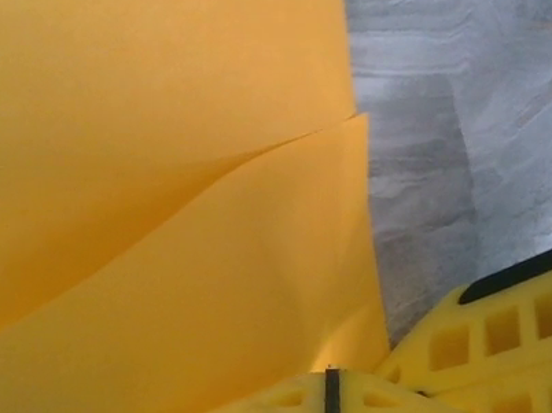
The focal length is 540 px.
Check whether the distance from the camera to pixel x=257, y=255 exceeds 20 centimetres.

no

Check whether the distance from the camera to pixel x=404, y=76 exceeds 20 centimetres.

no

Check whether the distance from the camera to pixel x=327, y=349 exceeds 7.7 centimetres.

yes

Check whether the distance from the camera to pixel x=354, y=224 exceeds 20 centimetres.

no

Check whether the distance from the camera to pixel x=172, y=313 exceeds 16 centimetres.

no

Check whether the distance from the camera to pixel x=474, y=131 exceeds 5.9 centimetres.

yes

